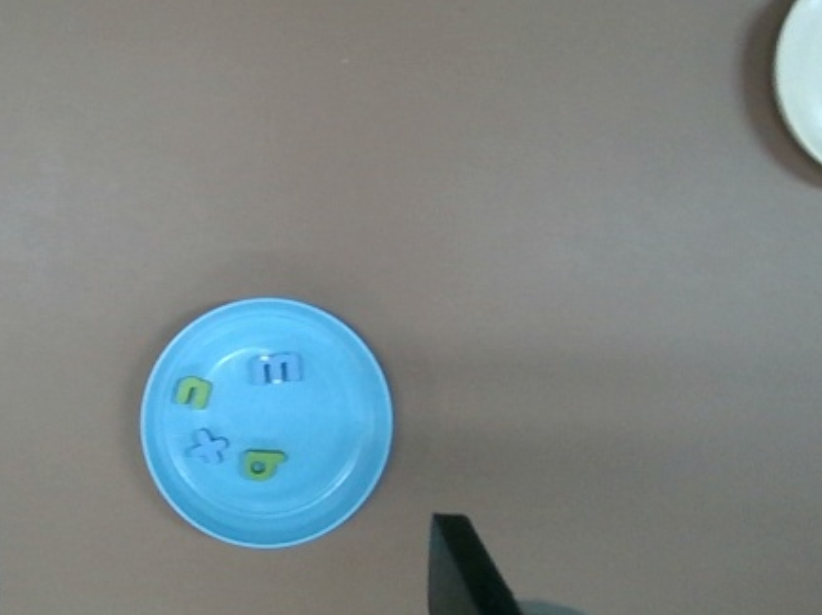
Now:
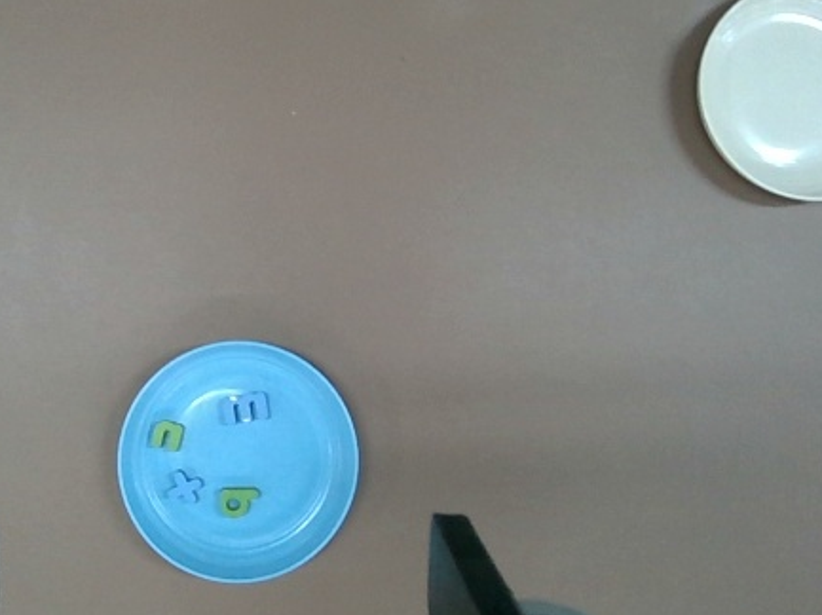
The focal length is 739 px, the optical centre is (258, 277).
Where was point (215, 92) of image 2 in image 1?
[263, 32]
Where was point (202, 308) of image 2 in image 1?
[236, 262]
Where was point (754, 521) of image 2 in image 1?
[790, 514]
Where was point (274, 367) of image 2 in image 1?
[309, 328]
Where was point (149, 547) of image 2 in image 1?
[167, 506]
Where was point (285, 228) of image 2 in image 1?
[329, 183]
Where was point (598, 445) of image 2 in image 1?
[638, 428]
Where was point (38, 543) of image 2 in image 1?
[53, 496]
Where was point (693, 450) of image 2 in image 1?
[734, 439]
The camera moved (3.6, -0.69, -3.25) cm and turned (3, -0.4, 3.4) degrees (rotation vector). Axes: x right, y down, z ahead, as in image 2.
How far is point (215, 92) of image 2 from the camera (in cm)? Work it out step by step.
Same point in image 1: (263, 32)
Lens distortion: small
With the camera's turn undone = (263, 32) rotated by (-3, 0.4, -3.4) degrees = (255, 74)
Shift in x = 255 − 215 = 40 px
Pixels from centre = 255 − 258 = -3 px
Depth = (focal length × move right − pixels from centre × move ahead) ÷ shift = (739 × 3.6 − (-3) × (-3.25)) ÷ 40 = (2660.4 − 9.75) ÷ 40 = 2650.65 ÷ 40 = 66.3 cm
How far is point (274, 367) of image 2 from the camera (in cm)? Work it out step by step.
Same point in image 1: (309, 328)
Lens distortion: small
With the camera's turn undone = (309, 328) rotated by (-3, 0.4, -3.4) degrees = (319, 364)
Shift in x = 319 − 274 = 45 px
Pixels from centre = 319 − 258 = 61 px
Depth = (focal length × move right − pixels from centre × move ahead) ÷ shift = (739 × 3.6 − 61 × (-3.25)) ÷ 45 = (2660.4 − (-198.25)) ÷ 45 = 2858.65 ÷ 45 = 63.5 cm
